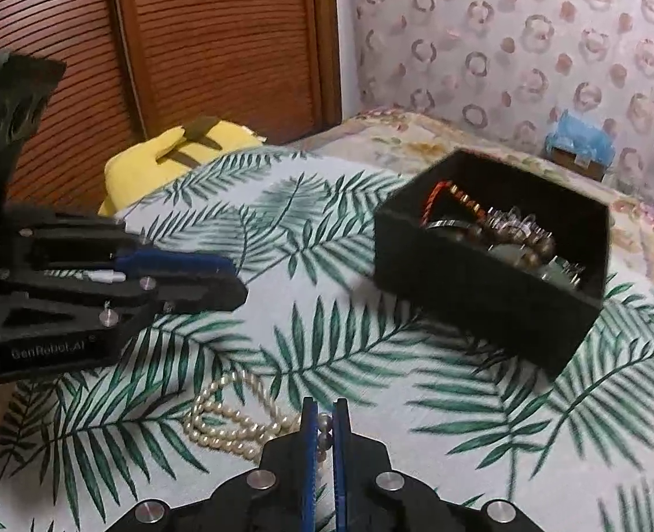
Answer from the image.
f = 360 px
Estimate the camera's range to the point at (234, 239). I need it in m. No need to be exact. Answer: About 0.28 m
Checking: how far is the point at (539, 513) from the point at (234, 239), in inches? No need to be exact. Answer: About 11 in
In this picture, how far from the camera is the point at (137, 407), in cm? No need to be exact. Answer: About 17 cm
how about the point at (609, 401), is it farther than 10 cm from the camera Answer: Yes
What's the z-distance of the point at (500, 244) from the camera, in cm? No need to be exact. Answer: About 22 cm
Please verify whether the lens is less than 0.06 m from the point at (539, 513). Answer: No
